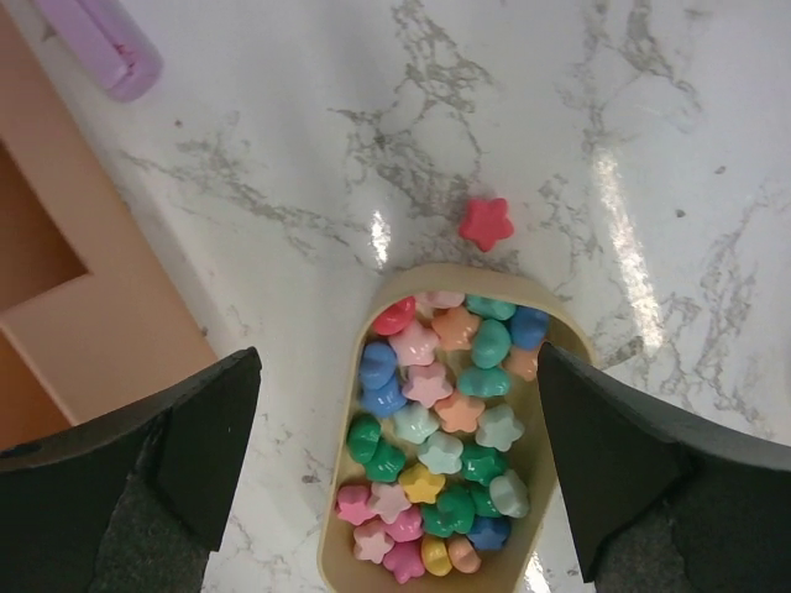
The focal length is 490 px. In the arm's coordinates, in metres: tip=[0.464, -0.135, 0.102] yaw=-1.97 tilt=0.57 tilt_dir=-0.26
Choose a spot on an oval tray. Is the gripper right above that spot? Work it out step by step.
Oval tray: at (427, 277)
Where the gripper would land: (411, 295)
Offset right in the picture ~ 0.006 m
Offset up in the picture ~ 0.010 m
Picture right, in the arm's axes = (cos(yaw), sin(yaw)) = (cos(-1.97), sin(-1.97)) = (-0.389, -0.921)
Picture up, in the arm's axes = (-sin(yaw), cos(yaw)) = (0.921, -0.389)
Move = offset right * picture right + offset up * picture up = 0.006 * (-0.389, -0.921) + 0.010 * (0.921, -0.389) = (0.007, -0.009) m
New position = tip + move = (0.464, -0.135) + (0.007, -0.009) = (0.471, -0.144) m
Distance to move = sqrt(0.007**2 + (-0.009)**2) = 0.011 m
Lined up (within 0.02 m)? 0.011 < 0.02, so yes
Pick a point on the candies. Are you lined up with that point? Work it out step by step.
Candies: at (439, 433)
Where the gripper would land: (411, 295)
Offset right in the picture ~ 0.013 m
Offset up in the picture ~ -0.078 m
Picture right, in the arm's axes = (cos(yaw), sin(yaw)) = (cos(-1.97), sin(-1.97)) = (-0.389, -0.921)
Picture up, in the arm's axes = (-sin(yaw), cos(yaw)) = (0.921, -0.389)
Move = offset right * picture right + offset up * picture up = 0.013 * (-0.389, -0.921) + (-0.078) * (0.921, -0.389) = (-0.077, 0.018) m
New position = tip + move = (0.464, -0.135) + (-0.077, 0.018) = (0.387, -0.117) m
Distance to move = sqrt((-0.077)**2 + 0.018**2) = 0.079 m
Lined up (within 0.02 m)? 0.079 >= 0.02, so no
